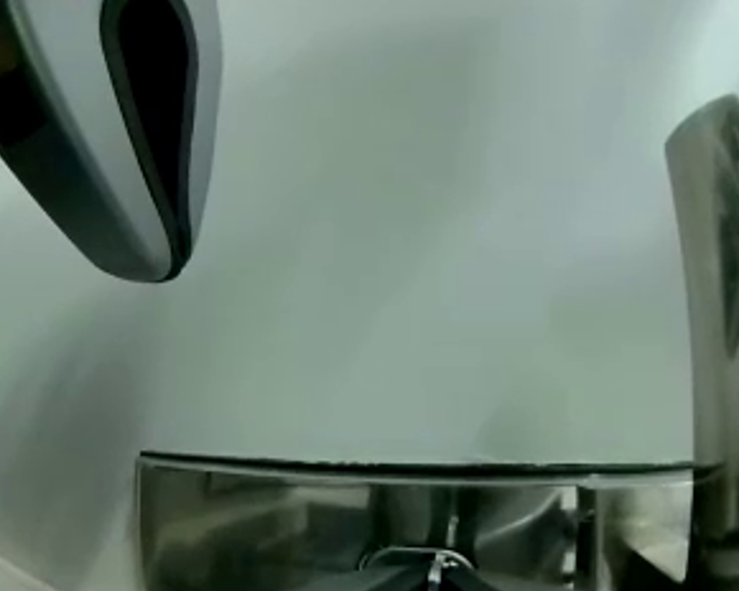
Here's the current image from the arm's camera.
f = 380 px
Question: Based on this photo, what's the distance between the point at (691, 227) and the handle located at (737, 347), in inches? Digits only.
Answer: 1.2

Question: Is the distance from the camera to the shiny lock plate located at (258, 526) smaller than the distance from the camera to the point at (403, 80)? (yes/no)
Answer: yes

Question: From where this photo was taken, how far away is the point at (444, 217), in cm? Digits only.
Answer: 15.3

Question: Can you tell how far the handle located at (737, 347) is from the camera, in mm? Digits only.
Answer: 51

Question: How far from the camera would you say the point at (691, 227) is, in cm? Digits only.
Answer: 6.7

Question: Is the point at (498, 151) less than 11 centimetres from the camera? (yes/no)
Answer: no

